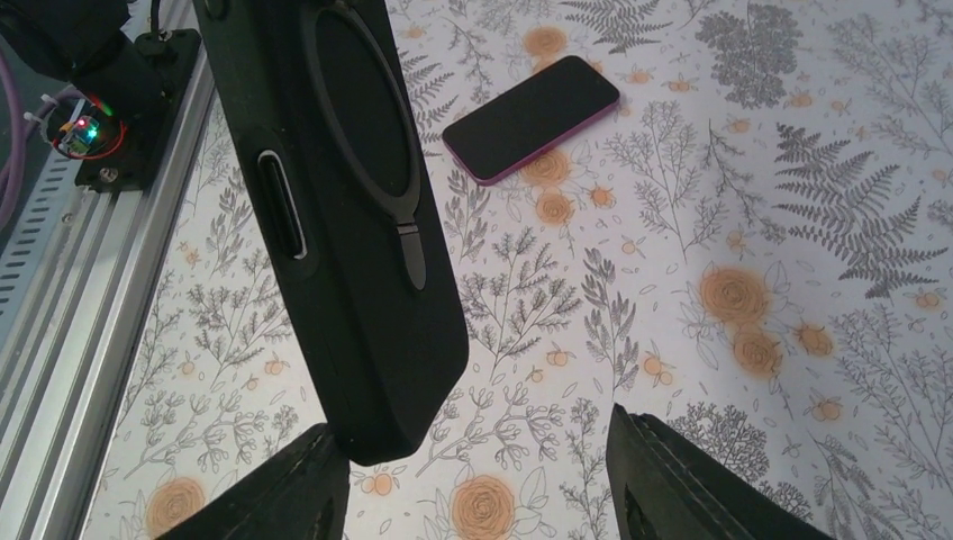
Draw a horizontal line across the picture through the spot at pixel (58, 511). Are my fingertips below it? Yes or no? No.
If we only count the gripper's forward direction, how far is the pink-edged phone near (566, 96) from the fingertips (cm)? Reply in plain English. The along-axis distance from the fingertips to the pink-edged phone near (566, 96) works out to 37.1 centimeters.
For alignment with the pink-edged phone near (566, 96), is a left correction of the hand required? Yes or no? no
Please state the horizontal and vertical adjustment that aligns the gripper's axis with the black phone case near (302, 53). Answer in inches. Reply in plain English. To center the black phone case near (302, 53) on the tool axis, the gripper moves 1.4 inches to the left and 2.8 inches up.
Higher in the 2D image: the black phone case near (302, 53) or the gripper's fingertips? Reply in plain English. The black phone case near (302, 53) is higher in the 2D image.
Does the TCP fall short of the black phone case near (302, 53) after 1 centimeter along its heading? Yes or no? yes
